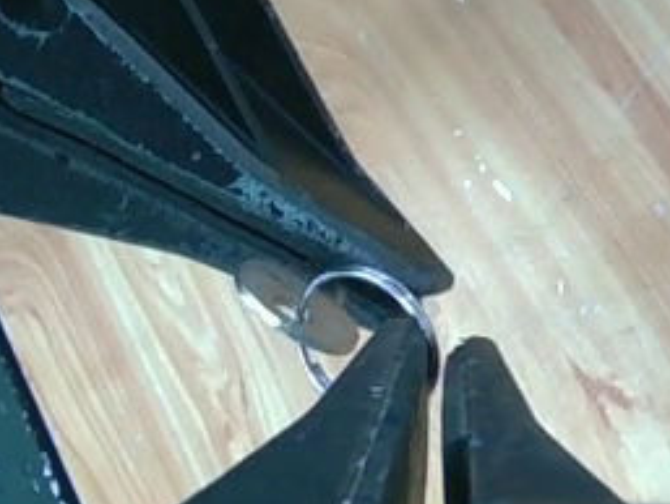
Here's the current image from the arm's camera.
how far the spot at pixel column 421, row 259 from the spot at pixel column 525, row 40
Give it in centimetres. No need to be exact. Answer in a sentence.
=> The spot at pixel column 421, row 259 and the spot at pixel column 525, row 40 are 20cm apart.
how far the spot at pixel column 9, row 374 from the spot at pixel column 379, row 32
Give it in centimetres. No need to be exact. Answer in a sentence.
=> The spot at pixel column 9, row 374 and the spot at pixel column 379, row 32 are 21cm apart.
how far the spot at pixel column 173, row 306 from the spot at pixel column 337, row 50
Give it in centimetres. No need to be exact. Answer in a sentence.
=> The spot at pixel column 173, row 306 and the spot at pixel column 337, row 50 are 12cm apart.
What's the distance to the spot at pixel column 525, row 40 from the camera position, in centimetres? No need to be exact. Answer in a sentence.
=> The depth of the spot at pixel column 525, row 40 is 37cm.
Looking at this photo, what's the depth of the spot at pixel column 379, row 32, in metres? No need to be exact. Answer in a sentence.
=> From the lens, the spot at pixel column 379, row 32 is about 0.40m away.
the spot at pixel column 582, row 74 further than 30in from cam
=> no
